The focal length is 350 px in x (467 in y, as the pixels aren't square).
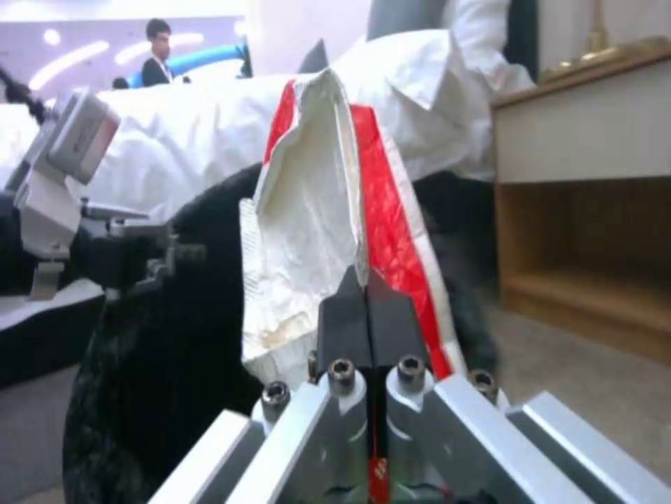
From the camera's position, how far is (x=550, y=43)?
105.6 cm

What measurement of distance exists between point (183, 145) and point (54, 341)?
1.156 feet

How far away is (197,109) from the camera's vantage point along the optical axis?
26.42 inches

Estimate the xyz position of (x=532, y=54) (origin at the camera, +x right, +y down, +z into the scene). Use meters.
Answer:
(0.628, -0.464, 1.088)

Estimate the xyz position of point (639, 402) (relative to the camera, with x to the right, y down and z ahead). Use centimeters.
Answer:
(52.0, 19.7, 58.3)

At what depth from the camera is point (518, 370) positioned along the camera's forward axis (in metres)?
0.723

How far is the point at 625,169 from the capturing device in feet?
2.111

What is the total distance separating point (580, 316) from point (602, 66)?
40.6cm

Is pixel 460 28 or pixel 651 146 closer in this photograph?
pixel 651 146

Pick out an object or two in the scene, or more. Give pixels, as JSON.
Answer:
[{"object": "packet", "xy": [314, 209]}, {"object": "bin", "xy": [168, 378]}]

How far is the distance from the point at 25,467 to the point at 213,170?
55.1 cm

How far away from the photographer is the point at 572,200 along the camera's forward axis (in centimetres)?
102.1

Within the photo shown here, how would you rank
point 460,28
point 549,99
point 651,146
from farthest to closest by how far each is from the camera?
point 460,28
point 549,99
point 651,146

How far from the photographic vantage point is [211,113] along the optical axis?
26.69 inches

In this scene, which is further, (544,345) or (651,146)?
(544,345)

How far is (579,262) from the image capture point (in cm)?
95.4

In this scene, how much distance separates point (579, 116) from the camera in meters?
0.698

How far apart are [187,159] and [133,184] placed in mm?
98
